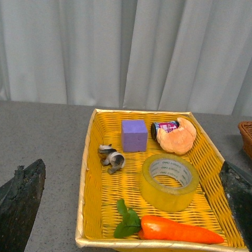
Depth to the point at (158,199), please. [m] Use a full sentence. The point at (158,199) lies at roughly 0.382 m from the camera.
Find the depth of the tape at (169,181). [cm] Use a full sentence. The distance from the camera to the tape at (169,181) is 46.2 cm.
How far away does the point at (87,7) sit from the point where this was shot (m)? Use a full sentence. From the lens, the point at (87,7) is about 0.576 m away.
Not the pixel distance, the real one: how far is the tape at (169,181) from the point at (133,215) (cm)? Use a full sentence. A straight line from the tape at (169,181) to the point at (133,215) would be 15.7 cm long.
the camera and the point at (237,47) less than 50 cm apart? Nope.
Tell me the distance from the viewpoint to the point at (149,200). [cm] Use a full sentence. Seen from the camera, the point at (149,200) lies at a depth of 40.0 cm.
